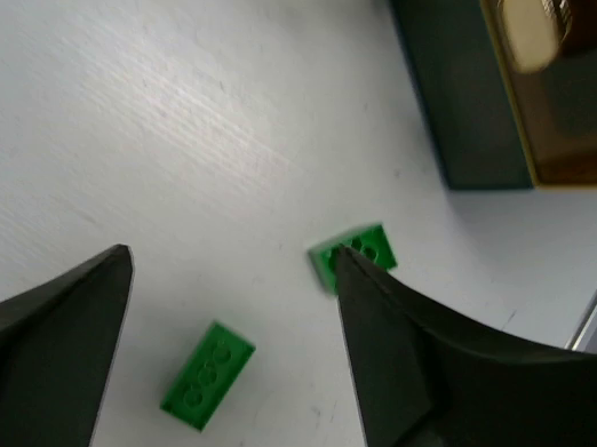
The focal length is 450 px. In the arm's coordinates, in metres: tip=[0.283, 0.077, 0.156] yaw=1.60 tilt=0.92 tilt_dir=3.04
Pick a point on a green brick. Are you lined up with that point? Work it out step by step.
Green brick: at (222, 353)
Where the gripper would land if it went straight down: (203, 235)
Error right in the image ~ 0.013 m
Error up in the image ~ -0.075 m
Image right, in the arm's axes = (cos(yaw), sin(yaw)) = (cos(1.60), sin(1.60)) = (-0.029, 1.000)
Image up, in the arm's axes = (-sin(yaw), cos(yaw)) = (-1.000, -0.029)
Move = error right * image right + error up * image up = 0.013 * (-0.029, 1.000) + (-0.075) * (-1.000, -0.029) = (0.075, 0.015) m
Goal = tip + move = (0.283, 0.077) + (0.075, 0.015) = (0.358, 0.092) m
Distance to move = sqrt(0.075**2 + 0.015**2) = 0.076 m
Lined up (within 0.02 m)? 0.076 >= 0.02, so no
